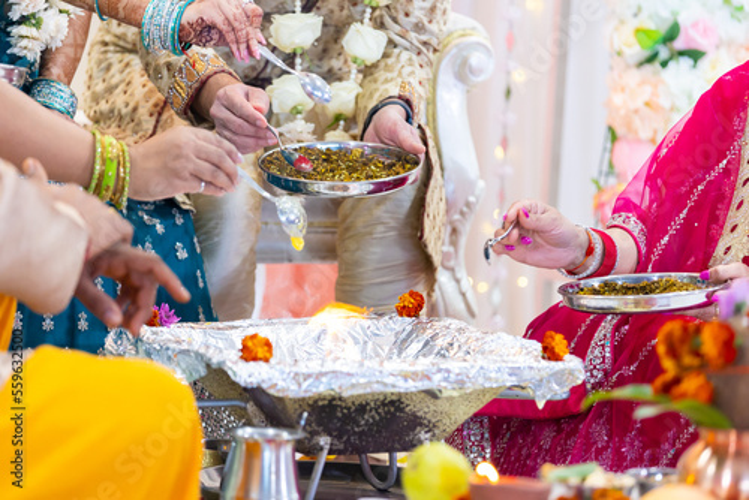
How far is the green bangle seen at (110, 166) from where the picture was taken, in metres? Answer: around 1.51 m
How far is the silver tray seen at (339, 184) from where the picture was taken, in metres? Answer: around 1.89 m
Q: distance between the silver tray seen at (339, 184) and the bracelet seen at (382, 105), in metres? Answer: around 0.27 m
What's the distance to the silver spoon seen at (283, 208) from the camera position, in metres? Answer: around 1.93 m
Which lies at the greater depth: point (631, 68) or the bracelet seen at (382, 105)? Answer: point (631, 68)
how much deeper in the frame is point (327, 53) than point (719, 126)
I need it in metres. Answer: around 0.55 m
